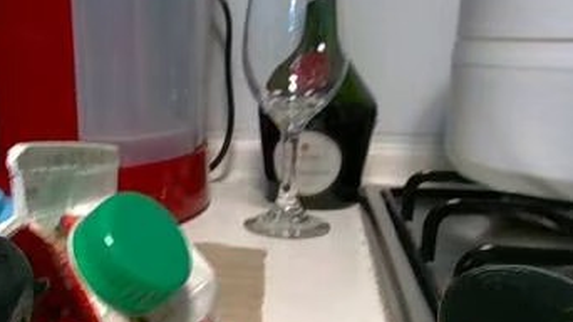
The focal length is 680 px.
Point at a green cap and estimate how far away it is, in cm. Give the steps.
Location: (129, 245)
Edges: (93, 210), (170, 296)
Span in the image = √((170 - 93)² + (296 - 210)²) = 115 px
Physical span ≈ 2.6 cm
Depth = focal length × physical span / span in the image = 680 × 2.6 / 115 = 15.4 cm
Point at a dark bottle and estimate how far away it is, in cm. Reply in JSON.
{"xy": [334, 145], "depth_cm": 52.4}
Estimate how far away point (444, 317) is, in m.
0.102
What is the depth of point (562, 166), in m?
0.395
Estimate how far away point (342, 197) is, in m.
0.545
